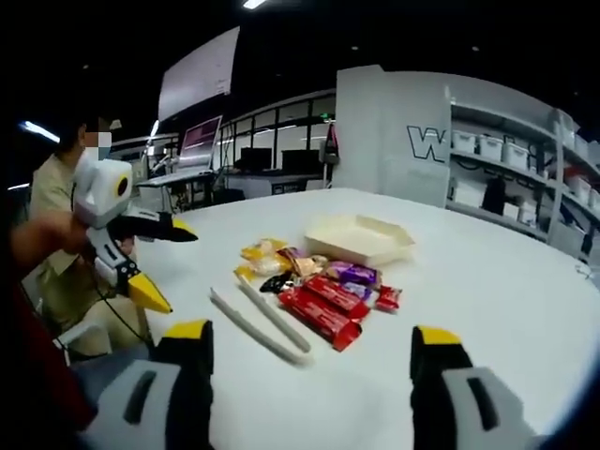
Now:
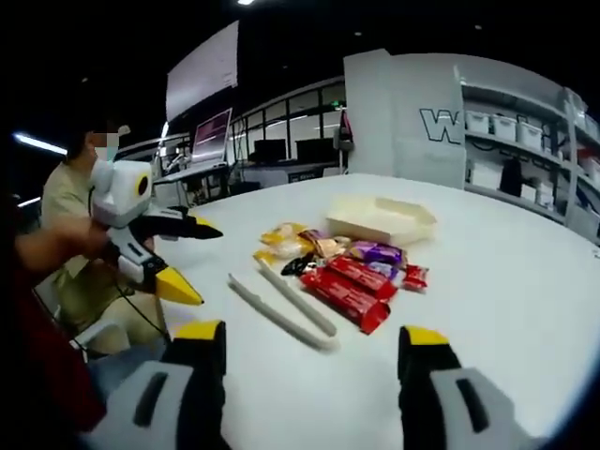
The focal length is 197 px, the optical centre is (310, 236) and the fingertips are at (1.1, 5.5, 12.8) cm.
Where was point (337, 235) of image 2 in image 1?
[315, 254]
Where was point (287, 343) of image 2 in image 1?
[264, 357]
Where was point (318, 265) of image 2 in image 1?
[295, 284]
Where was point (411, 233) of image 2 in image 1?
[387, 254]
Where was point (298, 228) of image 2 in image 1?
[278, 245]
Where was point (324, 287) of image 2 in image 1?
[300, 306]
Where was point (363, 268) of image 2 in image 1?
[338, 288]
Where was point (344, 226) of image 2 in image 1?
[322, 246]
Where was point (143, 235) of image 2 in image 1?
[121, 237]
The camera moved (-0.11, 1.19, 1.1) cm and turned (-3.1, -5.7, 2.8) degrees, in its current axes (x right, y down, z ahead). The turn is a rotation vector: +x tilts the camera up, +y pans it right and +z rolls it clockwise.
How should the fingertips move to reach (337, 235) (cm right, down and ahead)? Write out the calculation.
Same point in image 1: (315, 254)
Lens distortion: small
Corrected for the turn = (315, 254) rotated by (3.1, 5.7, -2.8) degrees = (335, 243)
Shift in y = 243 - 235 = 8 px, too small to triangulate
Depth by eye ≈ 31.5 cm
Right of the camera = (x - centre x) · depth / focal length = (337 - 310) · 31.5 / 197 = 4.3 cm
Down from the camera = (y - centre y) · depth / focal length = (235 - 236) · 31.5 / 197 = -0.2 cm
From the fingertips = (right, down, depth) - fingertips = (4.3, -0.2, 31.5) - (1.1, 5.5, 12.8) = (3.2, -5.7, 18.7) cm
Would the fingertips close on that exact spot? no
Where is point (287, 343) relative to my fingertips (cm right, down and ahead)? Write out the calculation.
Same point in image 1: (264, 357)
Lens distortion: too large to triangulate
Depth by eye ≈ 14.2 cm
Right of the camera ≈ -1.9 cm
Down from the camera ≈ 8.7 cm
From the fingertips = (right, down, depth) - fingertips = (-1.9, 8.7, 14.2) - (1.1, 5.5, 12.8) = (-3.0, 3.2, 1.4) cm
Would the fingertips close on that exact spot? no
